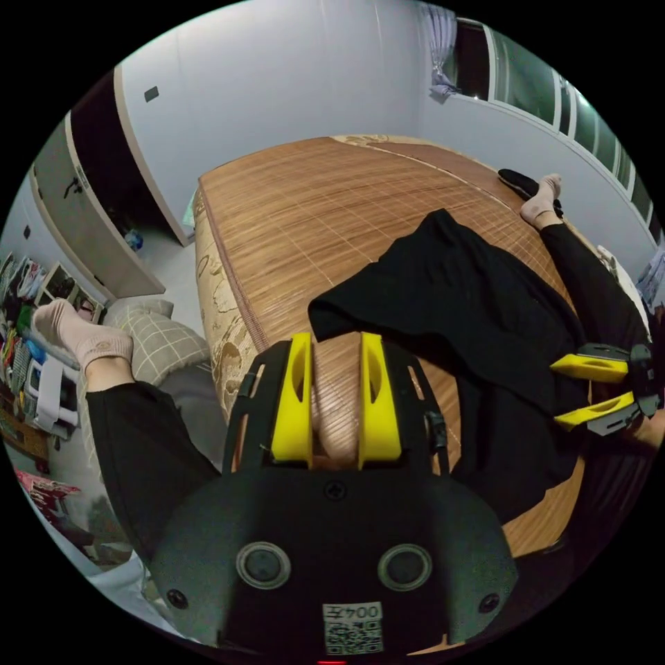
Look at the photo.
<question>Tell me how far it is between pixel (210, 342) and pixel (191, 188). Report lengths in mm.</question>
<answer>1960 millimetres or so.</answer>
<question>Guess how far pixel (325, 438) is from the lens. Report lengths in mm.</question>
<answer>Pixel (325, 438) sits about 186 millimetres away.</answer>
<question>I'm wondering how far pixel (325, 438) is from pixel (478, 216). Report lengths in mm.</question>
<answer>Roughly 653 millimetres in a straight line.</answer>
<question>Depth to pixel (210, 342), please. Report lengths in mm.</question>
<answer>About 282 millimetres.</answer>
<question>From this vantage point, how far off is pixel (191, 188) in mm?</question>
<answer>Roughly 1163 millimetres from the viewpoint.</answer>
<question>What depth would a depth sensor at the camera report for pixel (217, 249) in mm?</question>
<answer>It's about 353 millimetres away.</answer>
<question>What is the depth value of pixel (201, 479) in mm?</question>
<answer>Roughly 161 millimetres from the viewpoint.</answer>
